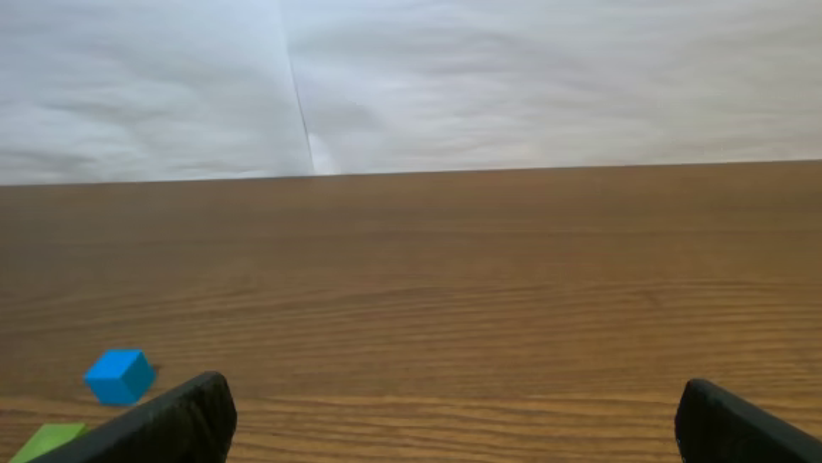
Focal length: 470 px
Test item: indicate whether the blue block at (121, 374) is located left or right of the gripper.
Options: left | right
left
Test item: indicate whether the green cube at (51, 435) is located left or right of the gripper.
Options: left | right
left
From the fingertips, how far forward (along the gripper axis) is the blue block at (121, 374)?
Options: 7 centimetres | 16 centimetres
16 centimetres
fingertips to the green cube at (51, 435), forward component along the gripper's axis only?
Options: 5 centimetres | 11 centimetres
11 centimetres
